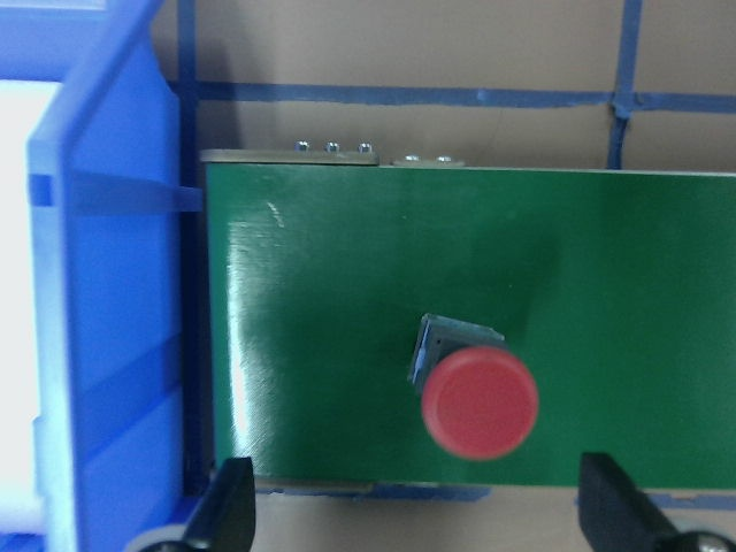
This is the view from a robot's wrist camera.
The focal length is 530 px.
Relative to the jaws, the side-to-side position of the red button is 2.6 centimetres right.
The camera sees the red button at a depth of 18.9 centimetres.
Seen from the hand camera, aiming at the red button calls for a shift up.
